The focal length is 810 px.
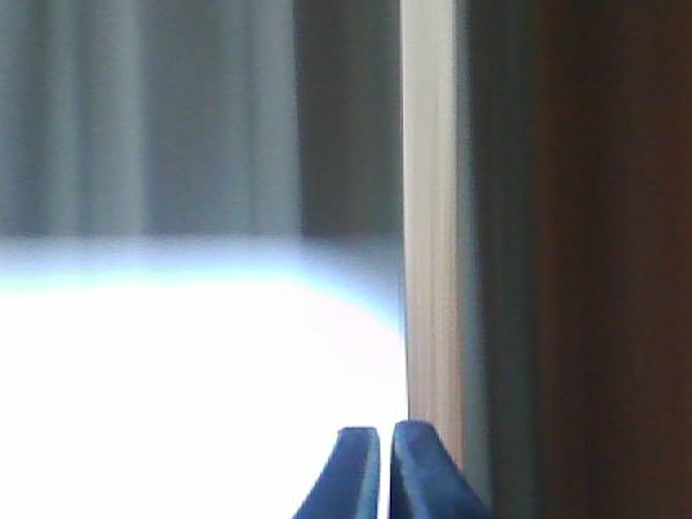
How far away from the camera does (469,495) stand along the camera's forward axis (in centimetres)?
9.4

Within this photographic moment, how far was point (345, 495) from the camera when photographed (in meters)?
0.093

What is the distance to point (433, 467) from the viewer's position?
3.99 inches

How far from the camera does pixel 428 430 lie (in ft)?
0.380

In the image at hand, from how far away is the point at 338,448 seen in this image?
107mm

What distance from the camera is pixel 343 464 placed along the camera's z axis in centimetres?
10.1
